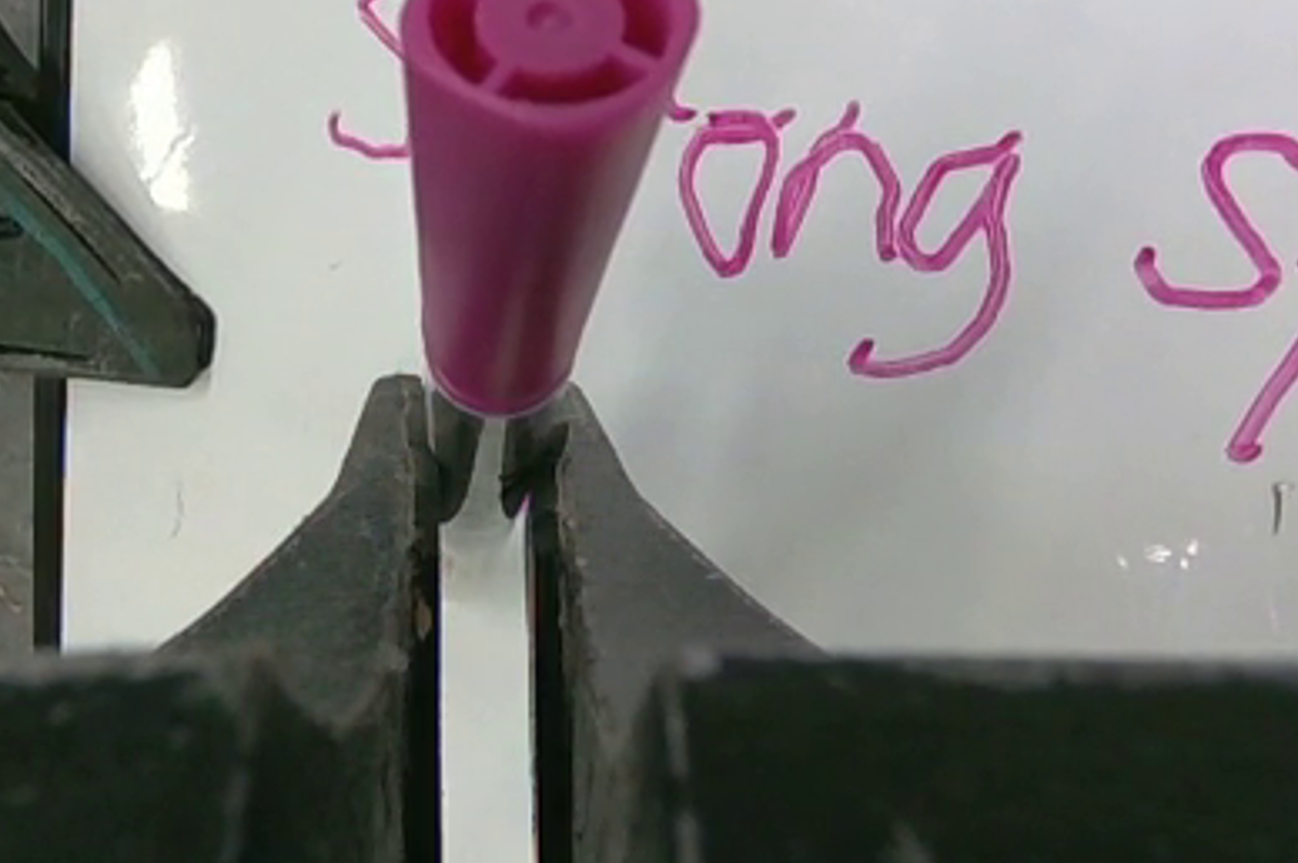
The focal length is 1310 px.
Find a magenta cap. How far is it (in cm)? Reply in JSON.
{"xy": [550, 31], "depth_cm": 5.9}
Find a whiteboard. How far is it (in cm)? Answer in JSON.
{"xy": [1189, 356], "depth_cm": 16.5}
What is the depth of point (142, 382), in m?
0.213
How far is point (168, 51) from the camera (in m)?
0.206
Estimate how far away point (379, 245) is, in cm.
20.2
